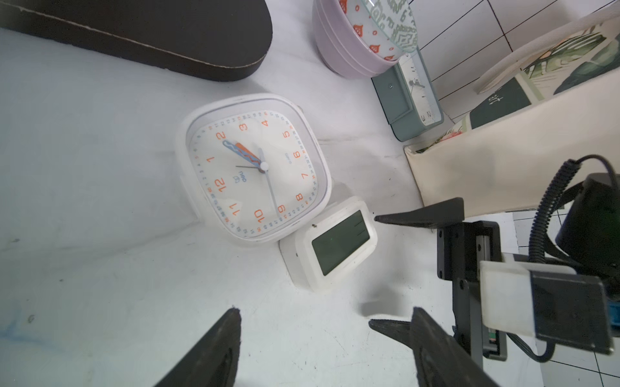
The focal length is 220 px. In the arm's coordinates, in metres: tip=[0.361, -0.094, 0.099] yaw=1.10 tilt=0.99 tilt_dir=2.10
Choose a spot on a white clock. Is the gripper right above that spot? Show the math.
White clock: pixel (257, 180)
Where the gripper would land: (247, 298)
Offset right in the image ≈ -0.014 m, after correcting for the viewing angle (in raw pixels, the point is right of the landing spot)
Offset up in the image ≈ 0.071 m
Image right, in the arm's axes = (cos(yaw), sin(yaw)) = (cos(1.10), sin(1.10)) = (0.454, 0.891)
Image up, in the arm's axes = (-sin(yaw), cos(yaw)) = (-0.891, 0.454)
Move = offset right · image right + offset up · image up = -0.014 · (0.454, 0.891) + 0.071 · (-0.891, 0.454) = (-0.070, 0.020) m
New position = tip + move = (0.361, -0.094) + (-0.070, 0.020) = (0.291, -0.074) m
Distance to move = √((-0.070)² + 0.020²) = 0.073 m
Lined up (within 0.02 m)? 0.073 ≥ 0.02, so no
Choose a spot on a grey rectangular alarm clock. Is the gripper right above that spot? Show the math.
Grey rectangular alarm clock: pixel (403, 86)
Where the gripper would land: (247, 298)
Offset right in the image ≈ 0.174 m
Offset up in the image ≈ 0.240 m
Image right, in the arm's axes = (cos(yaw), sin(yaw)) = (cos(1.10), sin(1.10)) = (0.454, 0.891)
Image up, in the arm's axes = (-sin(yaw), cos(yaw)) = (-0.891, 0.454)
Move = offset right · image right + offset up · image up = 0.174 · (0.454, 0.891) + 0.240 · (-0.891, 0.454) = (-0.135, 0.264) m
New position = tip + move = (0.361, -0.094) + (-0.135, 0.264) = (0.226, 0.170) m
Distance to move = √((-0.135)² + 0.264²) = 0.297 m
Lined up (within 0.02 m)? 0.297 ≥ 0.02, so no
